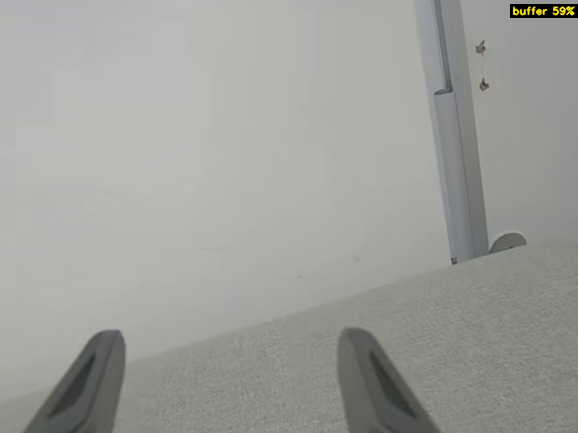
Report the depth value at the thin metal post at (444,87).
25.0 inches
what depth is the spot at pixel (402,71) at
21.5 inches
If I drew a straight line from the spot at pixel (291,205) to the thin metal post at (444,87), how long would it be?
8.9 inches
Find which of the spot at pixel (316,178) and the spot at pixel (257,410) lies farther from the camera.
the spot at pixel (316,178)
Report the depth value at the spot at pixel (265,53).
20.3 inches
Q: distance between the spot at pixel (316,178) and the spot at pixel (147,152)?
7.0 inches
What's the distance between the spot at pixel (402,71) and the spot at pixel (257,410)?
14.6 inches
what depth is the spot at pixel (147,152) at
20.5 inches
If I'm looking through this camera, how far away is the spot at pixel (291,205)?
22.4 inches
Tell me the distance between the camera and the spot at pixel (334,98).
21.4 inches
